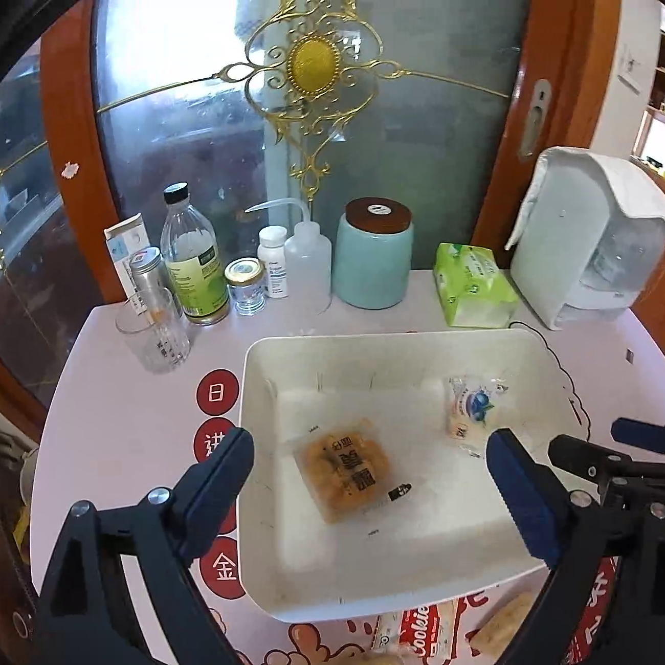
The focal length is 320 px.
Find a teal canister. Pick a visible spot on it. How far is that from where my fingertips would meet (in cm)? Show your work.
Where the fingertips would meet: at (365, 428), depth ≈ 13.1 cm
Teal canister: at (374, 256), depth ≈ 38.7 cm
Forward = object depth − fingertip depth = 38.7 − 13.1 = 25.6 cm
Right of the fingertips ≈ 1.0 cm
Down from the fingertips ≈ -14.9 cm
Distance = √(forward² + right² + down²) = √(25.6² + 1.0² + (-14.9)²) = 29.6 cm
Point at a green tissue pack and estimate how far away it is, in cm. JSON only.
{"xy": [476, 287], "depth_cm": 40.9}
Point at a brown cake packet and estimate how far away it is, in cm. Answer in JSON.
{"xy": [351, 471], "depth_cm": 25.9}
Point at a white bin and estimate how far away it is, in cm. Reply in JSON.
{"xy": [266, 369], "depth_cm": 31.4}
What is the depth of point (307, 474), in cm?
26.1
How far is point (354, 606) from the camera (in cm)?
18.3
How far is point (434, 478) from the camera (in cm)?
30.4
